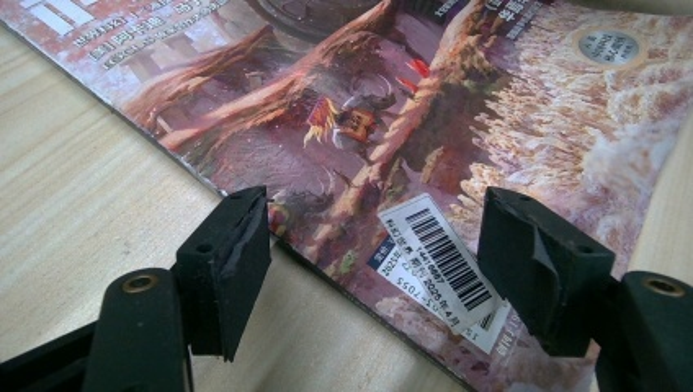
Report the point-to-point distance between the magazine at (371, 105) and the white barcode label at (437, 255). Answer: They're about 2.5 inches apart.
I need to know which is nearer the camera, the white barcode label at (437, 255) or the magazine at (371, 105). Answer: The white barcode label, by the look of it.
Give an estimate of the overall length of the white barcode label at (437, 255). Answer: Around 1.6 inches, longest side.
